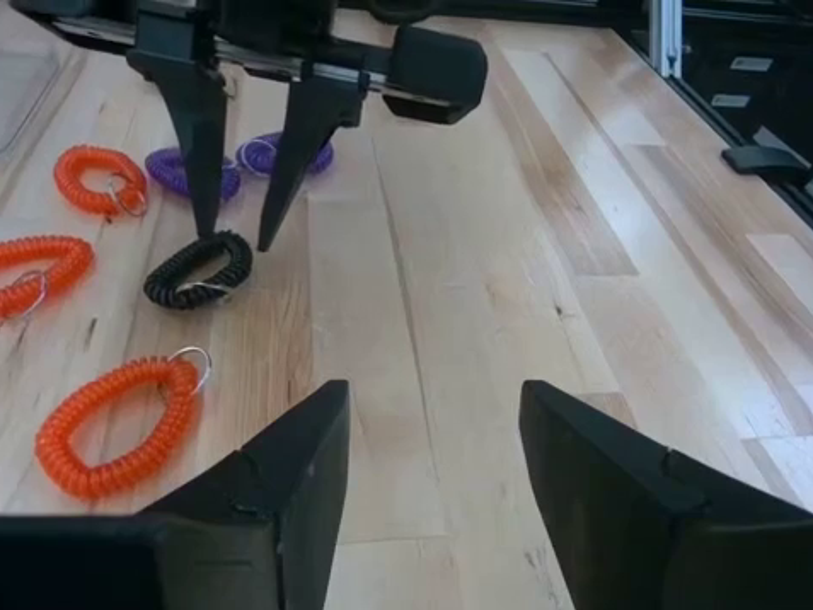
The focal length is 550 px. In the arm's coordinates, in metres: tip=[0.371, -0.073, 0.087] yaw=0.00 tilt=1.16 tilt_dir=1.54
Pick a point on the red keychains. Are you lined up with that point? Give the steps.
Red keychains: at (16, 276)
Where the gripper would land, going straight down: (401, 599)
Error right in the picture ≈ -0.179 m
Error up in the picture ≈ 0.130 m
Picture right, in the arm's axes = (cos(yaw), sin(yaw)) = (cos(0.00), sin(0.00)) = (1.000, 0.000)
Picture up, in the arm's axes = (-sin(yaw), cos(yaw)) = (0.000, 1.000)
Move = error right * picture right + error up * picture up = -0.179 * (1.000, 0.000) + 0.130 * (0.000, 1.000) = (-0.179, 0.130) m
New position = tip + move = (0.371, -0.073) + (-0.179, 0.130) = (0.192, 0.057) m
Length of the move = sqrt((-0.179)^2 + 0.130^2) = 0.221 m
Lined up (within 0.02 m)? 0.221 >= 0.02, so no
